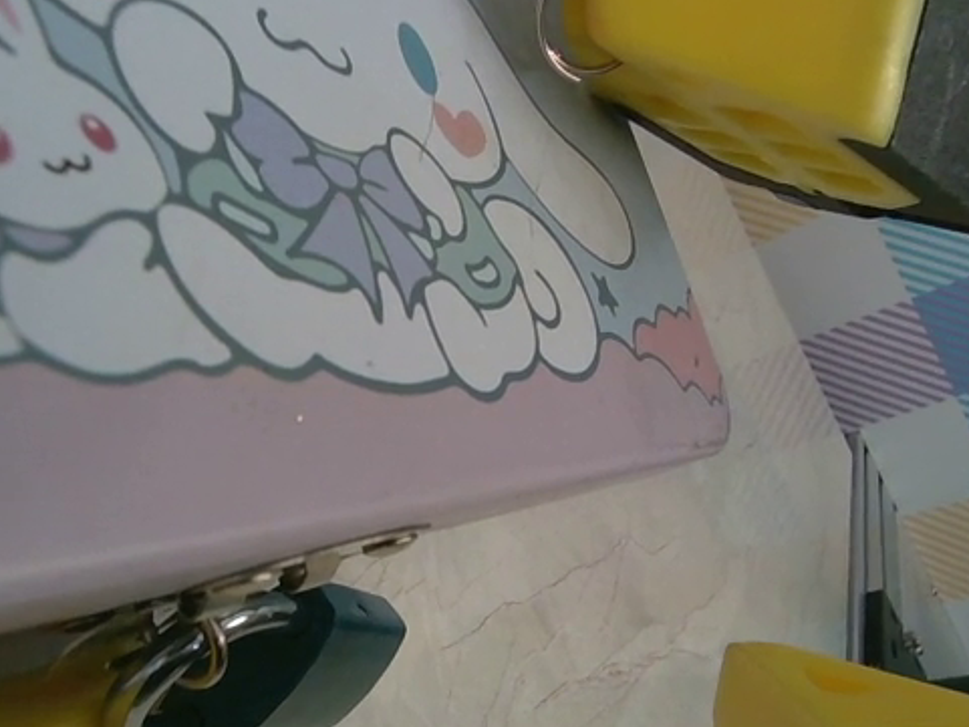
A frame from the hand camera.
<question>Sideways distance, fingertips to the padlock @ [266, 677] in centimetres?</question>
<answer>Left: 2 cm.</answer>
